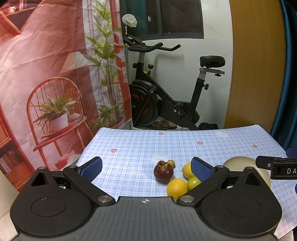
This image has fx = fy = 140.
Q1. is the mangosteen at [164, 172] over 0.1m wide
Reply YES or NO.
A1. NO

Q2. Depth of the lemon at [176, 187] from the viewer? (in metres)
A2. about 0.322m

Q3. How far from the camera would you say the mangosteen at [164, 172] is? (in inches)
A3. about 14.8in

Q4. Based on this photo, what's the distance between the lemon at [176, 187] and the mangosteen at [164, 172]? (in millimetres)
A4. about 65mm

